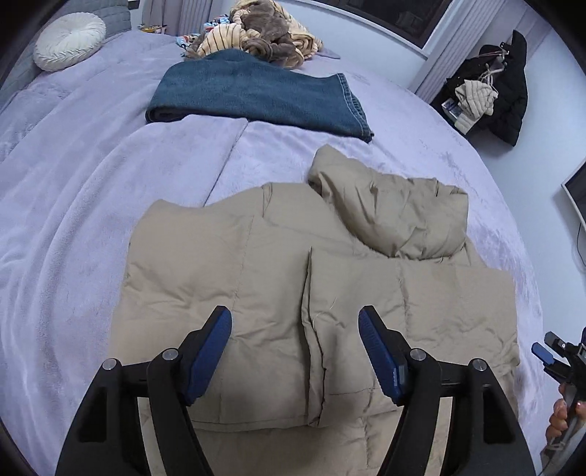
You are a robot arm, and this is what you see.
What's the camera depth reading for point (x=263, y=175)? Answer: 0.278 m
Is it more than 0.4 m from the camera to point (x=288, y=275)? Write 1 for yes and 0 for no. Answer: 0
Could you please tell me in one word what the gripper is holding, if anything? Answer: Nothing
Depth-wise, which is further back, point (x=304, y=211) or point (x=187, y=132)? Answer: Point (x=187, y=132)
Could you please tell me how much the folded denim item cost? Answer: I can't tell from the photo.
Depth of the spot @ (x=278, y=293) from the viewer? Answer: 0.170 m
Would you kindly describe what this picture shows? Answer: A beige jacket is spread out on a bed with a pale lavender cover, with folded denim and other fabrics behind it, a dark jacket hanging on the right wall, and black gripper fingers with blue tips in the foreground.
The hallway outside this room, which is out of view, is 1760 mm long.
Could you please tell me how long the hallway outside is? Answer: The hallway outside is 1760 mm long.
